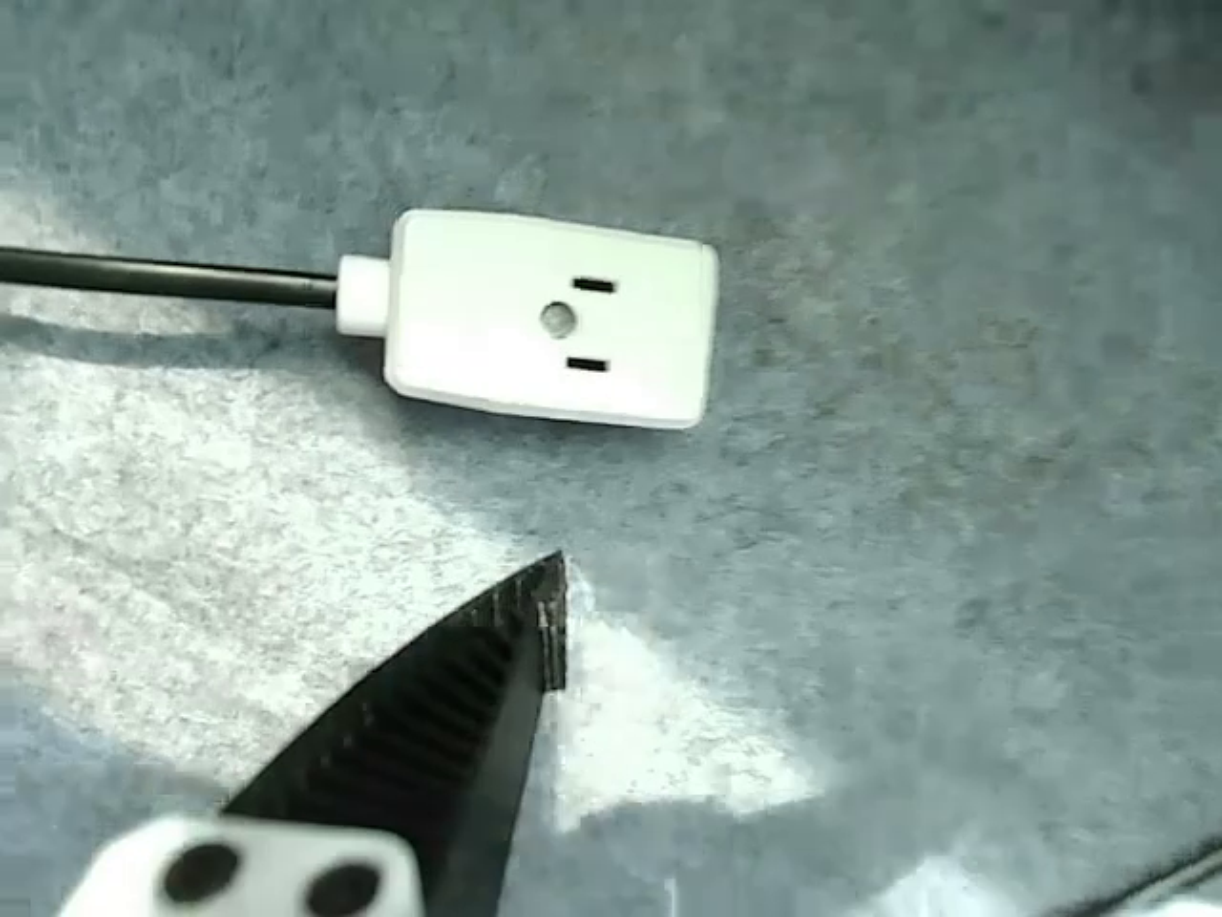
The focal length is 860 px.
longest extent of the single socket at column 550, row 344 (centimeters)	6
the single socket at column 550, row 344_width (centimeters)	3
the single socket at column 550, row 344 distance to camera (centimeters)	13
